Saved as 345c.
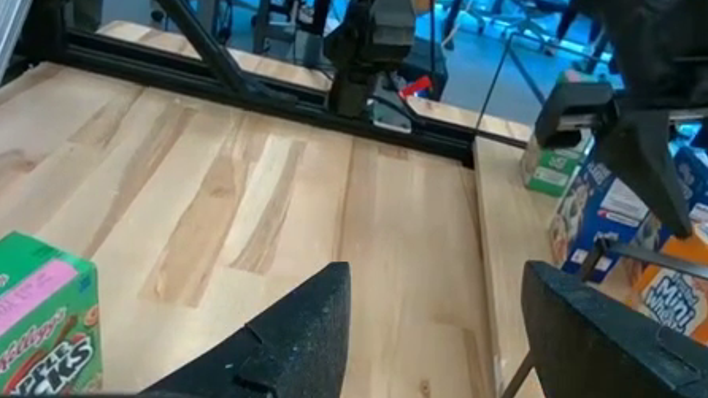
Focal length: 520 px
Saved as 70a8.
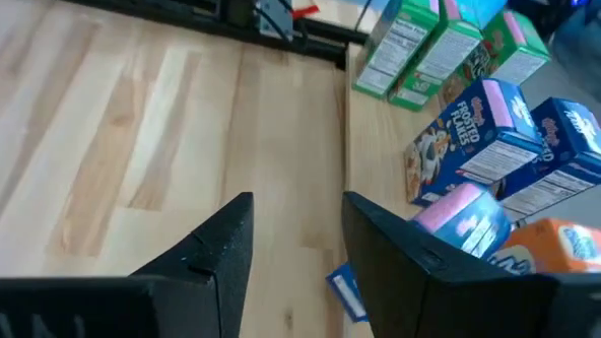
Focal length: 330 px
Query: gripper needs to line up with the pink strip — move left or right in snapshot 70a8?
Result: right
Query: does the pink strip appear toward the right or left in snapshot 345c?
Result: left
